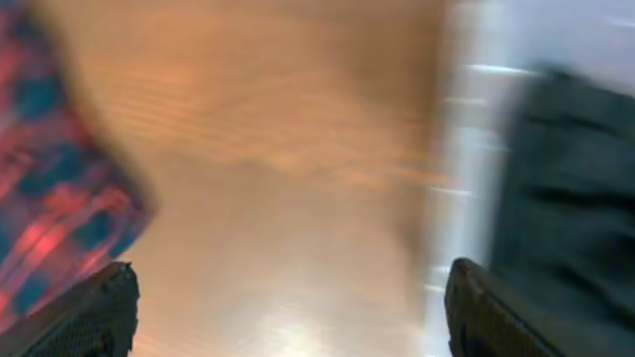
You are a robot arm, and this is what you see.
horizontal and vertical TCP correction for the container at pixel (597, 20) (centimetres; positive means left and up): -19.3, 2.2
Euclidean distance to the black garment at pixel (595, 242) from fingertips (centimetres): 29.9
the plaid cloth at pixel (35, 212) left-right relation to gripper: left
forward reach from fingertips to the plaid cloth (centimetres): 23.1
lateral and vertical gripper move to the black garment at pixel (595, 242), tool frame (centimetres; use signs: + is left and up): -22.0, -12.6
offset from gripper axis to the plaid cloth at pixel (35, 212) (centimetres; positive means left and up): 21.9, -15.4
